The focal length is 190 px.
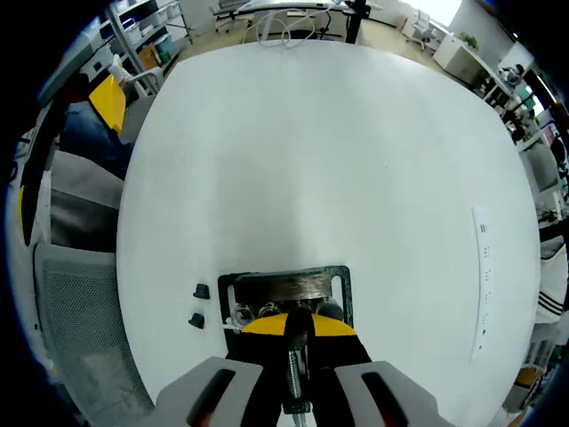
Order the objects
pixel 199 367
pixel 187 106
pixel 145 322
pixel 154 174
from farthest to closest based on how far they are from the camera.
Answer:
pixel 187 106
pixel 154 174
pixel 145 322
pixel 199 367

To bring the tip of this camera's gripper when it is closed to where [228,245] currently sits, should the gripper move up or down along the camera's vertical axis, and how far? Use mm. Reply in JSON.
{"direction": "up", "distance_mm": 42}

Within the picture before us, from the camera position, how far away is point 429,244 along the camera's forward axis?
0.202 metres

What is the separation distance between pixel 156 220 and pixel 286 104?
24.1 centimetres

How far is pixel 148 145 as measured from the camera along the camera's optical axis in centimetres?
21.9

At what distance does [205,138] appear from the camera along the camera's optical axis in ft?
0.722

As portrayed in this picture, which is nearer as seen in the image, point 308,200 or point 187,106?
point 308,200

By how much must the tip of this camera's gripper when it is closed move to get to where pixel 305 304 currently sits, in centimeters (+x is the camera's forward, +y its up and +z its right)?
(1.8, -0.1, 0.5)

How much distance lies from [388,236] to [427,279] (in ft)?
0.276

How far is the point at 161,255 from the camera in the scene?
0.620ft

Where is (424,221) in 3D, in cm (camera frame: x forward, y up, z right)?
(20.7, 0.7, 17.3)

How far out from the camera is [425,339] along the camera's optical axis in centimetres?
17.7

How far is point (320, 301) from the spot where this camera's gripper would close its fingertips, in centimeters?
2.4

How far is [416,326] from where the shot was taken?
0.594 ft

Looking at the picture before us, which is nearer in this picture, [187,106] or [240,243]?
[240,243]

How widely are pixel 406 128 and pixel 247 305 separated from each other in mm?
327

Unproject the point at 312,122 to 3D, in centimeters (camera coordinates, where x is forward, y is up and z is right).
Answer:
(22.8, 14.2, 2.5)

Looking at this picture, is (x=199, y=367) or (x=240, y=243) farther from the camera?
(x=240, y=243)

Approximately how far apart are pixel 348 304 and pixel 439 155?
11.02 inches

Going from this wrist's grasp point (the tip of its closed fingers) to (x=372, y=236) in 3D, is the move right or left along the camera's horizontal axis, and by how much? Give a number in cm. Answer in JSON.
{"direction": "right", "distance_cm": 8.5}

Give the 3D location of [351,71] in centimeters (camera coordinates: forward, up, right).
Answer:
(26.0, 29.8, 11.1)

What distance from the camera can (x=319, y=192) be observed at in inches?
8.21

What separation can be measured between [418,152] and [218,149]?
289 mm

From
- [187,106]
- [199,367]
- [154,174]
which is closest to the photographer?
[199,367]

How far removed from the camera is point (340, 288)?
18.7 centimetres

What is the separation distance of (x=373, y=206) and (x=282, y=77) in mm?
259

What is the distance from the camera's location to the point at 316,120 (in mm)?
229
